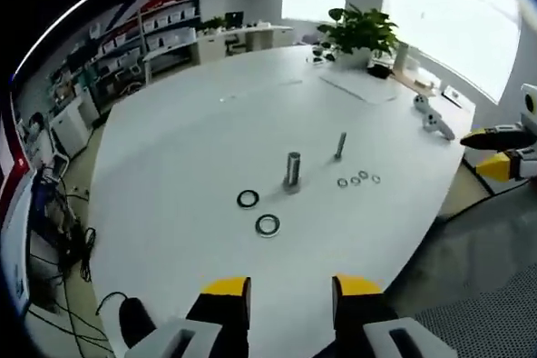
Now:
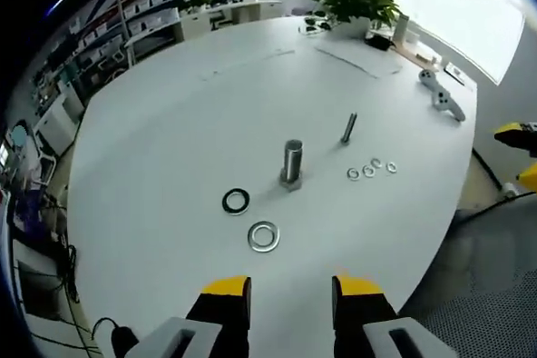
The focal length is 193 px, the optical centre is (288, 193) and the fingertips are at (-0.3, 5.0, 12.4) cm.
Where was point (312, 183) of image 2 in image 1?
[309, 189]
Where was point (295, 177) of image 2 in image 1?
[295, 182]
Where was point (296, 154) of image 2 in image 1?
[296, 162]
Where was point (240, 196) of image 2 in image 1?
[251, 195]
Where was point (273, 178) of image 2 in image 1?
[277, 184]
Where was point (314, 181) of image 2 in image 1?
[310, 187]
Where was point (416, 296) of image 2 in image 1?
[397, 286]
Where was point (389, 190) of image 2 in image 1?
[374, 197]
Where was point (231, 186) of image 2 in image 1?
[244, 188]
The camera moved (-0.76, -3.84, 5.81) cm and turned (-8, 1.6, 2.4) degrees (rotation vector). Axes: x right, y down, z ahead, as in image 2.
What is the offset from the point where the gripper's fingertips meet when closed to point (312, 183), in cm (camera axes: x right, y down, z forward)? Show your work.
Match in image 1: (309, 189)
Lens distortion: small
With the camera's turn undone = (309, 189) rotated by (8, -1.6, -2.4) degrees = (303, 161)
Parallax in y = 161 − 183 = -22 px
Pixels from centre = 161 − 193 = -32 px
Depth = (focal length × move down − pixels from centre × move ahead) ÷ parallax = (193 × (-3.84) − (-32) × 5.81) ÷ (-22) = (-741.12 − (-185.92)) ÷ (-22) = -555.2 ÷ (-22) = 25.2 cm
Right of the camera = (x − centre x) × depth ÷ focal length = (312 − 288) × 25.2 ÷ 193 = 3.1 cm
Down from the camera = (y − centre y) × depth ÷ focal length = (183 − 193) × 25.2 ÷ 193 = -1.3 cm
From the fingertips = (right, down, depth) − fingertips = (3.1, -1.3, 25.2) − (-0.3, 5.0, 12.4) = (3.4, -6.3, 12.8) cm
Is that point where the fingertips would close? no
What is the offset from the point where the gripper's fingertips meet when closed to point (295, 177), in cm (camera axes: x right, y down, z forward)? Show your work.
Match in image 1: (295, 182)
Lens distortion: small
With the camera's turn undone = (295, 182) rotated by (8, -1.6, -2.4) degrees = (289, 154)
Parallax in y = 154 − 177 = -23 px
Pixels from centre = 154 − 193 = -39 px
Depth = (focal length × move down − pixels from centre × move ahead) ÷ parallax = (193 × (-3.84) − (-39) × 5.81) ÷ (-23) = (-741.12 − (-226.59)) ÷ (-23) = -514.53 ÷ (-23) = 22.4 cm
Right of the camera = (x − centre x) × depth ÷ focal length = (295 − 288) × 22.4 ÷ 193 = 0.8 cm
Down from the camera = (y − centre y) × depth ÷ focal length = (177 − 193) × 22.4 ÷ 193 = -1.9 cm
From the fingertips = (right, down, depth) − fingertips = (0.8, -1.9, 22.4) − (-0.3, 5.0, 12.4) = (1.1, -6.9, 10.0) cm
Is that point where the fingertips would close? no
